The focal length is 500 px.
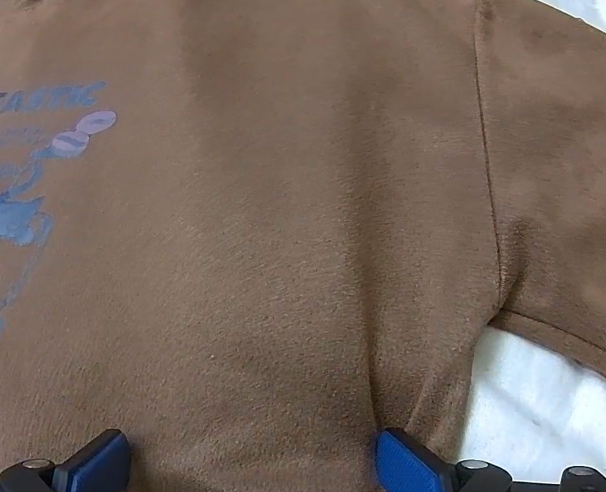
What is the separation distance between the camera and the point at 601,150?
207 millimetres

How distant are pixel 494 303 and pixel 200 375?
0.10 metres

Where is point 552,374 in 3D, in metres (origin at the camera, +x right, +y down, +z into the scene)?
(0.088, 0.041, 0.154)

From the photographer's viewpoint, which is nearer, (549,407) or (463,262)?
(549,407)

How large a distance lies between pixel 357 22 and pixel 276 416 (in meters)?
0.21

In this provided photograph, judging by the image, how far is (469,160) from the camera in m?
0.20

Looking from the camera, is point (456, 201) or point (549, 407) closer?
point (549, 407)

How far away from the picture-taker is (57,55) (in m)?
0.25

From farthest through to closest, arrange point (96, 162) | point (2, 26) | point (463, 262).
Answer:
point (2, 26)
point (96, 162)
point (463, 262)

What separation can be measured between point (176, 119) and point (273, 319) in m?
0.11

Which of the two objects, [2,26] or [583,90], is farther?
[2,26]

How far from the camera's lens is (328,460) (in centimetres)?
13.6

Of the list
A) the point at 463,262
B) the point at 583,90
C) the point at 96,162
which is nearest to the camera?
the point at 463,262

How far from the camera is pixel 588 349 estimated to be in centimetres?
14.9

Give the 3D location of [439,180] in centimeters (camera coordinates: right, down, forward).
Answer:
(5.4, -2.8, 19.4)

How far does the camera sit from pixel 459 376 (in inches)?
5.92

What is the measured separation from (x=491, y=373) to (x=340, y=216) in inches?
3.04

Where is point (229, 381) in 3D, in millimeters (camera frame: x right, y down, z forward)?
(-23, 42, 149)

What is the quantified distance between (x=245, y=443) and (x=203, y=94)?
0.512ft

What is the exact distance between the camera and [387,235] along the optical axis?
179mm

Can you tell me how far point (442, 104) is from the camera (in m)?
0.22

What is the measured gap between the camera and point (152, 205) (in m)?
0.19

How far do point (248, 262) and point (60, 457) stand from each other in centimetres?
9.3
